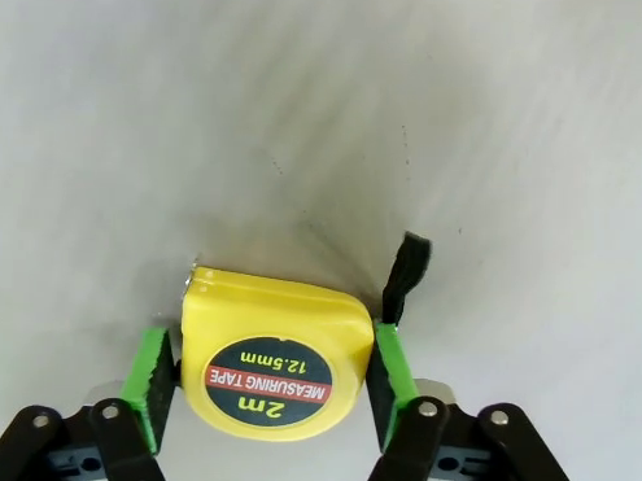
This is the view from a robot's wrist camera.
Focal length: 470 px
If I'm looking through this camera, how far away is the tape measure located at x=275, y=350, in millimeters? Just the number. 131
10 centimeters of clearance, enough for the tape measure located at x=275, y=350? Yes
